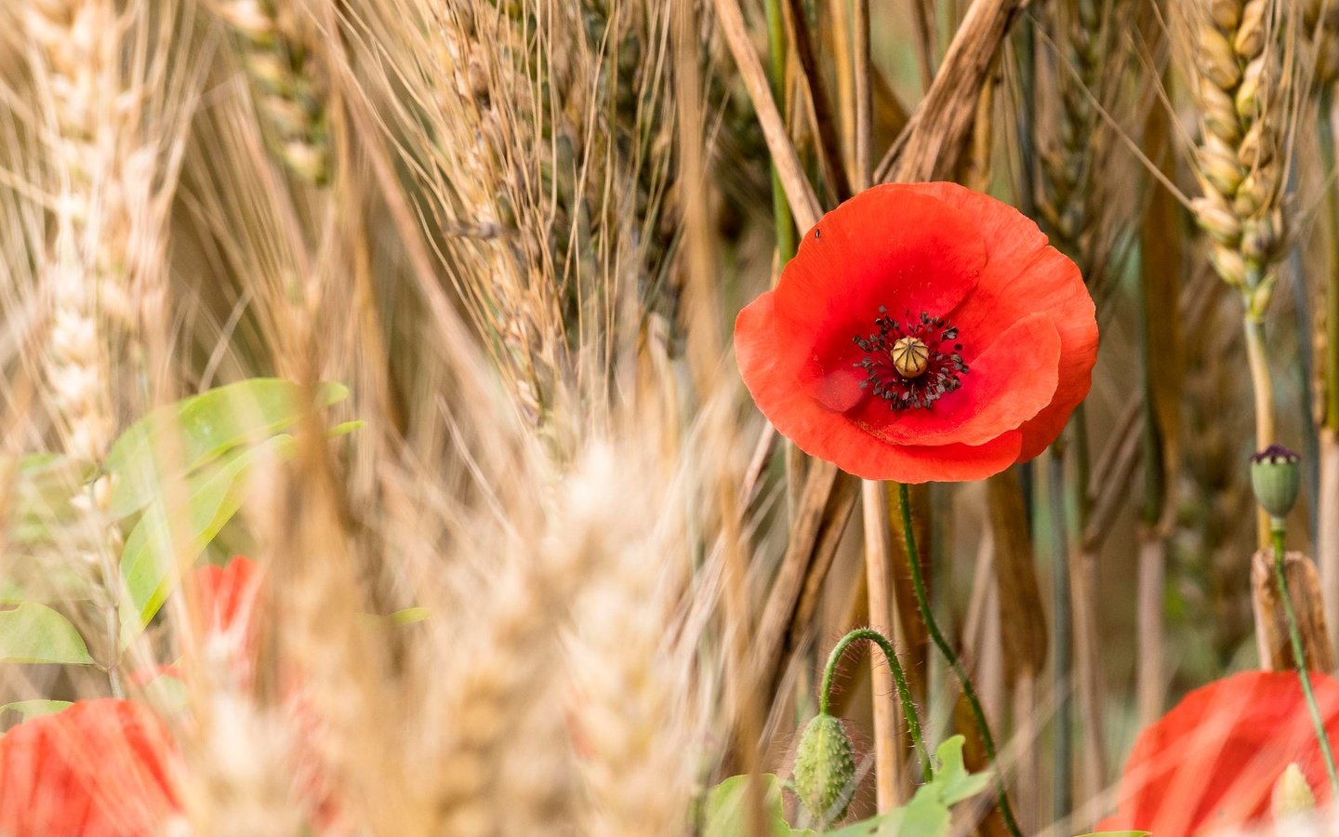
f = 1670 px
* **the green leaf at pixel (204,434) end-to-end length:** 4.6 centimetres
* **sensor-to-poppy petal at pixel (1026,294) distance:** 30.9 centimetres
